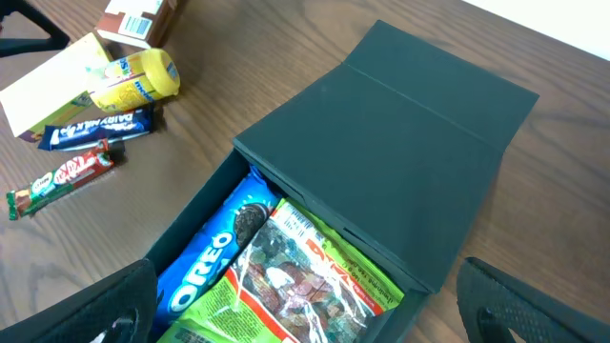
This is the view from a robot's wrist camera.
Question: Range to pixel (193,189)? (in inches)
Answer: 13.9 in

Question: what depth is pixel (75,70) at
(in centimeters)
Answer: 39.9 cm

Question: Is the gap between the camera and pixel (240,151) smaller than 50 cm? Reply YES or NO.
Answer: YES

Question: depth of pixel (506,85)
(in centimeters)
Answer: 33.5 cm

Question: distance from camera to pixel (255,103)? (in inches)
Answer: 14.8 in

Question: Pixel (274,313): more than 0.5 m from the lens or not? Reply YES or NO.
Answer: NO

